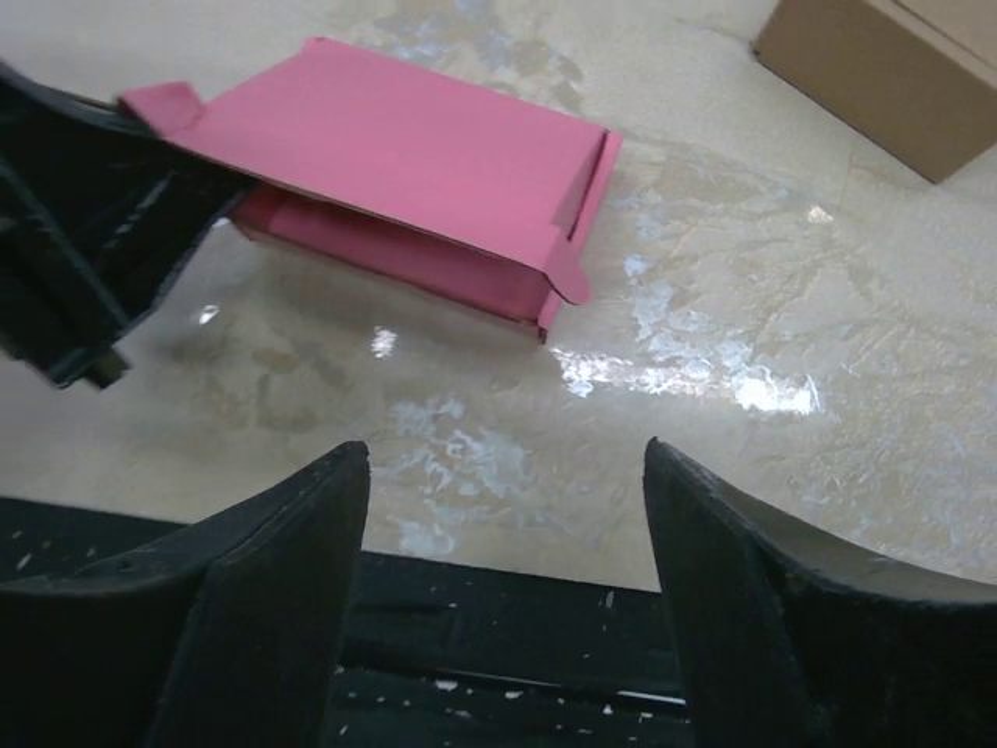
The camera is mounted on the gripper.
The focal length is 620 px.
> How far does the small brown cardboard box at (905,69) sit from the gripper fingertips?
20.1 cm.
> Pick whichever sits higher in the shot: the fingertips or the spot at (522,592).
The fingertips.
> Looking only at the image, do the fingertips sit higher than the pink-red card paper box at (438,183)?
No.
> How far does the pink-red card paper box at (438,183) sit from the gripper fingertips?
8.0 cm.
